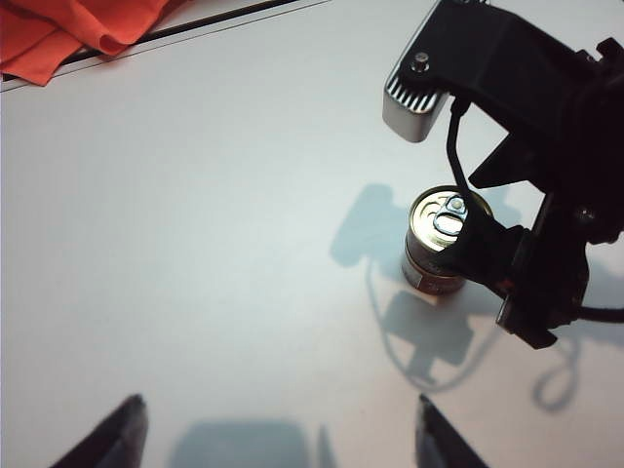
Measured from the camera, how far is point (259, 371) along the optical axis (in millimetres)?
323

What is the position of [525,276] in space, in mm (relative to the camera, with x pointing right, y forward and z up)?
(87, 189, -17)

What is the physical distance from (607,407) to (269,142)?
0.34 meters

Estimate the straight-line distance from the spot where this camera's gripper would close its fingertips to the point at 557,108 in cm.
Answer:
15.7

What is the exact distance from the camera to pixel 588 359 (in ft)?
1.02

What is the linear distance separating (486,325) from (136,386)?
0.26 metres

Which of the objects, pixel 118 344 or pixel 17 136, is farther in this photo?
pixel 17 136

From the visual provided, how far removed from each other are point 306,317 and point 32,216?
27.0 cm

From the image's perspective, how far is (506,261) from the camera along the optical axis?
0.20 meters

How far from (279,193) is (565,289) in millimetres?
262

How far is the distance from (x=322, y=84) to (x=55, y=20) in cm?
32.1

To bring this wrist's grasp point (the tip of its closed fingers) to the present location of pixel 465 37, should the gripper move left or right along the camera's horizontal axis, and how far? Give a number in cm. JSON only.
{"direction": "right", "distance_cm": 6.6}

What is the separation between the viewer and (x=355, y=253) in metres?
0.36

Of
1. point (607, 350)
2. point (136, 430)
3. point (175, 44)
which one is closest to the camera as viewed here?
point (136, 430)

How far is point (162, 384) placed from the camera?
0.32 m

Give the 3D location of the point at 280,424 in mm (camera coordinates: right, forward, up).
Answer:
(-27, 305, -130)

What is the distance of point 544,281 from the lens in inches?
7.30

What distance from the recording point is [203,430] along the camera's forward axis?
30.7cm

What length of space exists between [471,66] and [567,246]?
3.39 inches

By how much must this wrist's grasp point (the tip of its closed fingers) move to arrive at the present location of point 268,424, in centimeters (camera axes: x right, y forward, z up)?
(-2.6, 21.1, -9.2)

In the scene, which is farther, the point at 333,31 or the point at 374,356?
the point at 333,31

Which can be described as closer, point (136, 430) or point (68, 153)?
point (136, 430)

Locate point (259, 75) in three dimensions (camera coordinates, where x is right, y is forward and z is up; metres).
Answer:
(-0.064, 0.471, 0.170)

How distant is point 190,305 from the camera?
1.154ft

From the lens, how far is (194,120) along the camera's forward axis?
17.59 inches

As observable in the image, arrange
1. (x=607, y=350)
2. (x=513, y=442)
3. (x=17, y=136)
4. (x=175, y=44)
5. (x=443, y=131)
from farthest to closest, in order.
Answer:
(x=175, y=44) → (x=17, y=136) → (x=443, y=131) → (x=607, y=350) → (x=513, y=442)

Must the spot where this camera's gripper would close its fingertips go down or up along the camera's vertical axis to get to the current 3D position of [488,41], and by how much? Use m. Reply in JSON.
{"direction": "up", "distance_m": 0.113}
